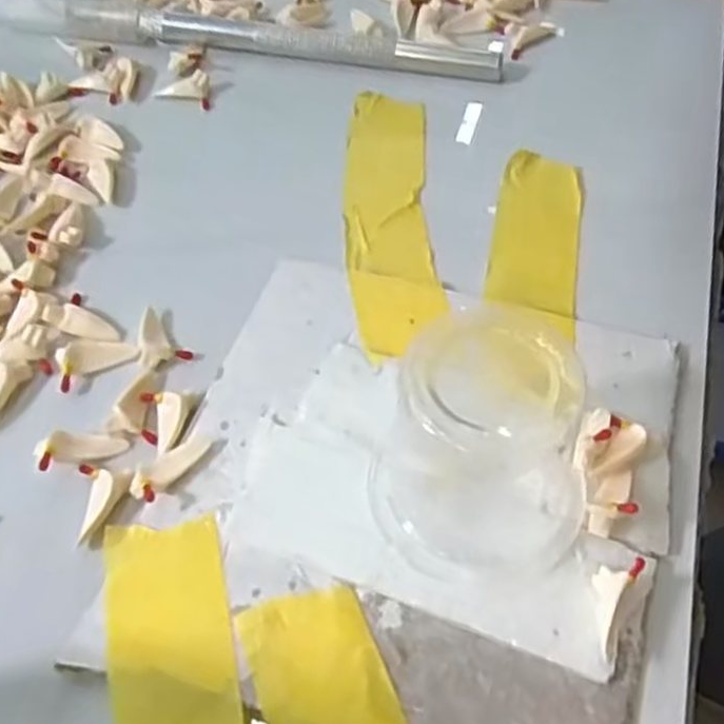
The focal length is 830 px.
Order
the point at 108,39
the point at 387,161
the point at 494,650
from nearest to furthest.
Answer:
the point at 494,650, the point at 387,161, the point at 108,39

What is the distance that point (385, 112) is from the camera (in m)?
0.222

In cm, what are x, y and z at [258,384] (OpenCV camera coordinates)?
(-2.1, 0.4, 17.0)

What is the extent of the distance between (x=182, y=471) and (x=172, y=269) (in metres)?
0.055

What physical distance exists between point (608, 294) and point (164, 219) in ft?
0.350

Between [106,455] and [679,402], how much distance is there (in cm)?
11.3

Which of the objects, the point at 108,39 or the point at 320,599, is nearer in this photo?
the point at 320,599

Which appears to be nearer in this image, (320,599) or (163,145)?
(320,599)

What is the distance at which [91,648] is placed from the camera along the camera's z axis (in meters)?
0.139

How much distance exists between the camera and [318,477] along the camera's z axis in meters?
0.151

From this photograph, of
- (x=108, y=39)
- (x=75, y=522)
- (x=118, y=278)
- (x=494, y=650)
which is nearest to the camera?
(x=494, y=650)

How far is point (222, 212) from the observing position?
204 mm

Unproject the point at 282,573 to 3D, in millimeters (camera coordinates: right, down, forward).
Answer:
(-13, 36, 144)

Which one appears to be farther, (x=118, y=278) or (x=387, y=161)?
(x=387, y=161)

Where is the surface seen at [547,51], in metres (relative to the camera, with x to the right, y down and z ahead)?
(0.053, -0.089, 0.234)

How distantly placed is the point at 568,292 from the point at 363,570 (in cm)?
7.9

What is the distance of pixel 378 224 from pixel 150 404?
2.69 inches

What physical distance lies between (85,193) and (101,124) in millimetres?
23

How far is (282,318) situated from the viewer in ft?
0.588

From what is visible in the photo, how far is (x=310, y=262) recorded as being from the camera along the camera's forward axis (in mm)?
189

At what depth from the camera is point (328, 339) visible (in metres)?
0.173

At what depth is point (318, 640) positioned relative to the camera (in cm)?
13.7

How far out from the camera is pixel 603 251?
0.190 m
